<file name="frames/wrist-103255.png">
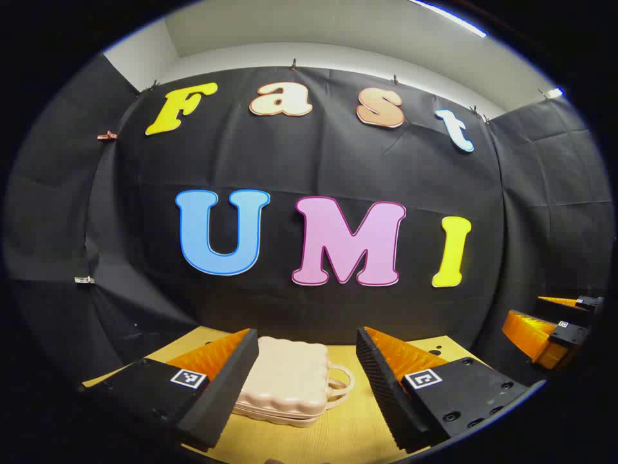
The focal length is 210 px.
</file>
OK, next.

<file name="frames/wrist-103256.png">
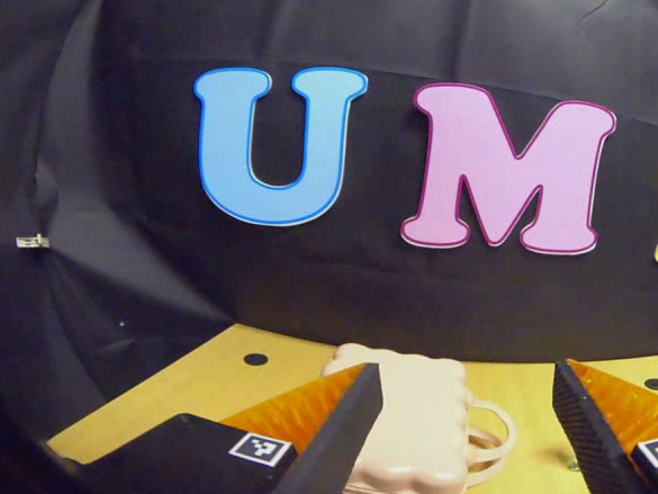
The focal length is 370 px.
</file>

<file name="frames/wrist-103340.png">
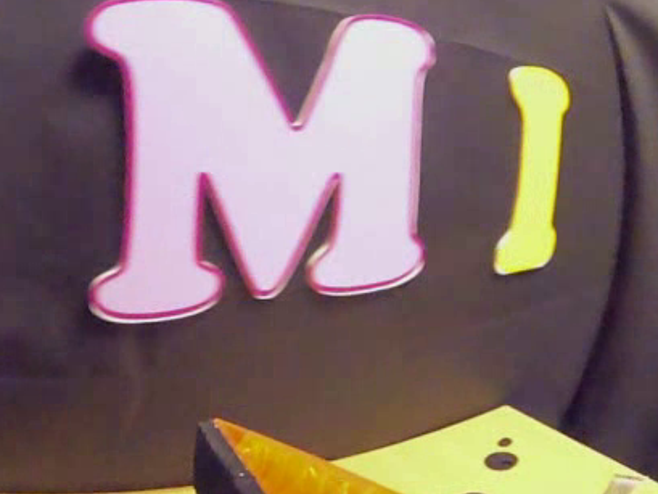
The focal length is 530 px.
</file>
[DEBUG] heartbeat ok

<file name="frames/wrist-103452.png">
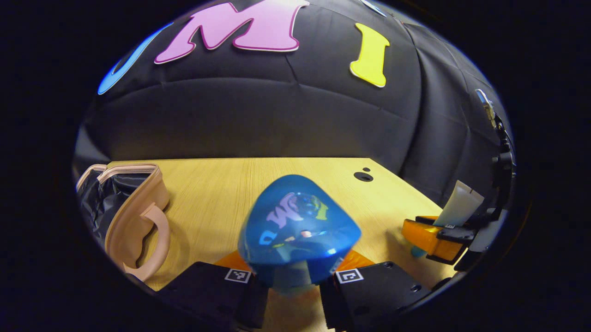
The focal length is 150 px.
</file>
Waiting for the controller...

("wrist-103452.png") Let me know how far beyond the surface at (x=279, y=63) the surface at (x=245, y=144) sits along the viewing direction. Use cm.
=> Approximately 10.7 centimetres
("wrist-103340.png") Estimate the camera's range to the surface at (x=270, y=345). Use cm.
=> Approximately 49.6 centimetres
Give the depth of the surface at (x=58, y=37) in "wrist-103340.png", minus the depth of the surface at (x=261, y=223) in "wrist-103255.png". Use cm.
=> -32.1 centimetres
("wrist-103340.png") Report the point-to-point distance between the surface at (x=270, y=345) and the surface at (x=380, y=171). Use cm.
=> Approximately 21.4 centimetres
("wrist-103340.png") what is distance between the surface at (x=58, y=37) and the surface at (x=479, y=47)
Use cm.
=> Approximately 46.7 centimetres
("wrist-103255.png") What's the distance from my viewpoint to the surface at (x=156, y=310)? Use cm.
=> Approximately 61.0 centimetres
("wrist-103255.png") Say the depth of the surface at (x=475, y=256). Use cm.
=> Approximately 65.8 centimetres
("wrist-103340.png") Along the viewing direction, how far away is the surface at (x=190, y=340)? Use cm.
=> Approximately 44.8 centimetres
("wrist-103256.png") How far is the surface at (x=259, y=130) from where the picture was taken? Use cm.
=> Approximately 62.9 centimetres
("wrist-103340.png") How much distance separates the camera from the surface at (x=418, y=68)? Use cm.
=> Approximately 51.9 centimetres
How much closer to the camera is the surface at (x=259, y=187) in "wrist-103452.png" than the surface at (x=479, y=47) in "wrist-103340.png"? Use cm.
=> 25.7 centimetres
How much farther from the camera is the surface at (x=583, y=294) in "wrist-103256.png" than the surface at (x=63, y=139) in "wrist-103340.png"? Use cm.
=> 22.0 centimetres
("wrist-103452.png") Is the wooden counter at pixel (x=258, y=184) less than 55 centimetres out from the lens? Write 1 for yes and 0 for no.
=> 1
